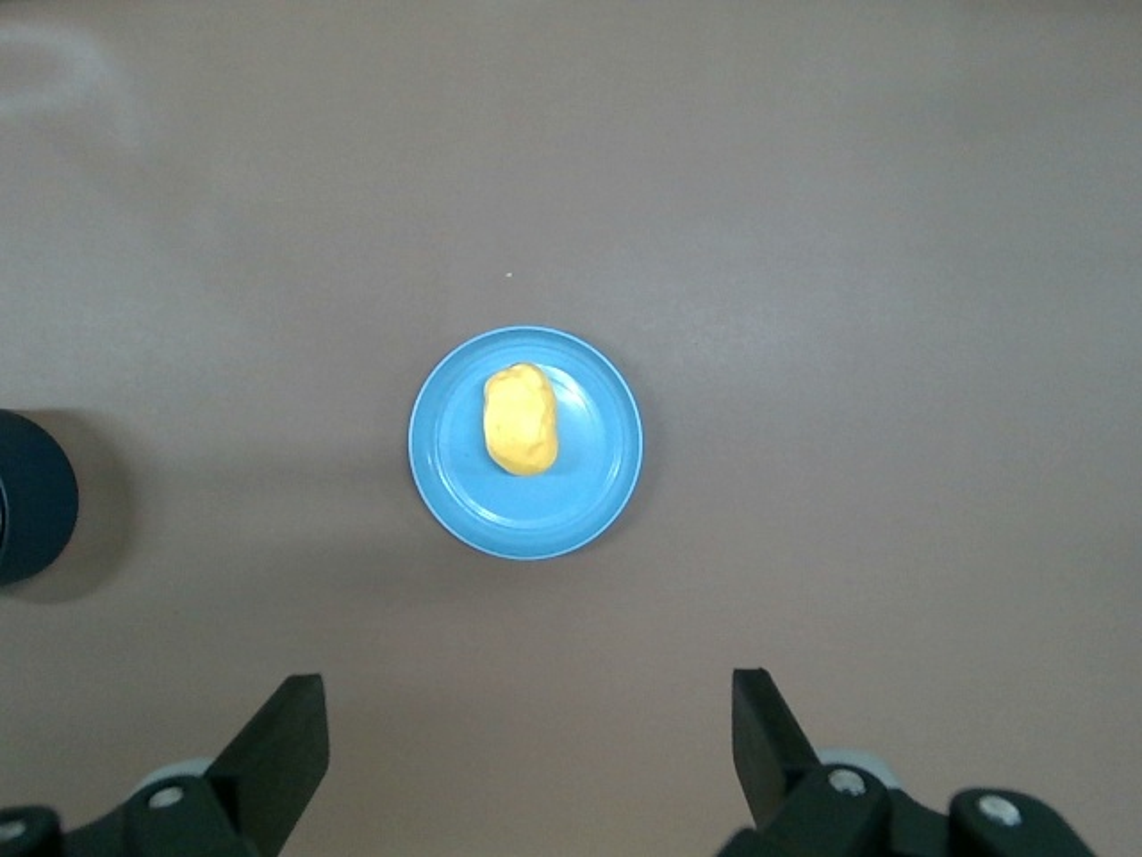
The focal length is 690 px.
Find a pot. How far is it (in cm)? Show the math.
Pixel: (33, 497)
Opposite edges: (40, 427), (40, 572)
Span in the image = 572 - 427 = 145 px
Actual span ≈ 12.8 cm
Depth = focal length × actual span / span in the image = 690 × 12.8 / 145 = 60.9 cm
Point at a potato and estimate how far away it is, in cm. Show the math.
Pixel: (520, 420)
Opposite edges: (520, 365), (520, 475)
Span in the image = 475 - 365 = 110 px
Actual span ≈ 9.1 cm
Depth = focal length × actual span / span in the image = 690 × 9.1 / 110 = 57.1 cm
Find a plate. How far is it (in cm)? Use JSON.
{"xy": [598, 474], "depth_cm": 59.4}
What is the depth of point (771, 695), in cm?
13.4
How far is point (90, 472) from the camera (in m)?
0.616
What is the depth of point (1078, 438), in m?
0.588
